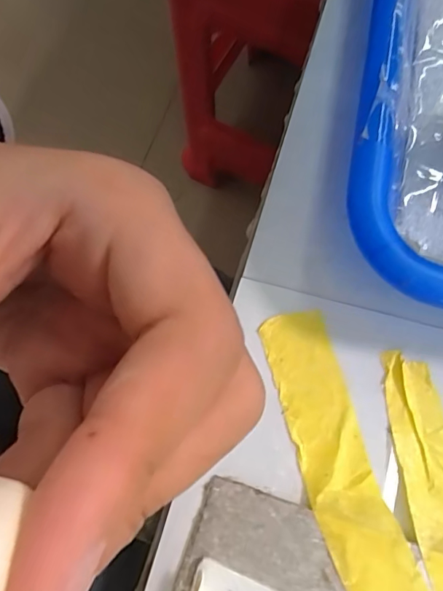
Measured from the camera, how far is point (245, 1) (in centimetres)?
56.2

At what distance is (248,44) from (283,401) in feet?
1.990

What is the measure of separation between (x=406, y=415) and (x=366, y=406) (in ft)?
0.040

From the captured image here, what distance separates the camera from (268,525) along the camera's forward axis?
130 mm

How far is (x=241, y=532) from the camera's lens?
130mm

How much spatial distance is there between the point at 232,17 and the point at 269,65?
0.077m

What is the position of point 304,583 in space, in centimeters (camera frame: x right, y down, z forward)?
(2.3, 7.5, 12.5)

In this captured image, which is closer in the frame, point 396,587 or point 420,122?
point 396,587

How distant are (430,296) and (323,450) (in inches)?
2.11

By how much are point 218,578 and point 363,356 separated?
0.071m

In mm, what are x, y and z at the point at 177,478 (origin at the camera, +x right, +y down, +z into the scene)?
(-7, 32, 85)

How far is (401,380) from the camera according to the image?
136 mm

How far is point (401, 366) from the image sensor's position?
136 mm

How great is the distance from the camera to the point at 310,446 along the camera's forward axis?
135 millimetres

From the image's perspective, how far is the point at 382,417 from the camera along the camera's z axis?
5.29 inches

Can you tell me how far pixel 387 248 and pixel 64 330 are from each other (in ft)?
0.268

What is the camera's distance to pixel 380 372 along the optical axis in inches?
5.43

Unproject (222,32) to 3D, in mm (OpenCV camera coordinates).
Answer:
(4, -365, 629)

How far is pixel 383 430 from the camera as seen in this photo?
0.133 m
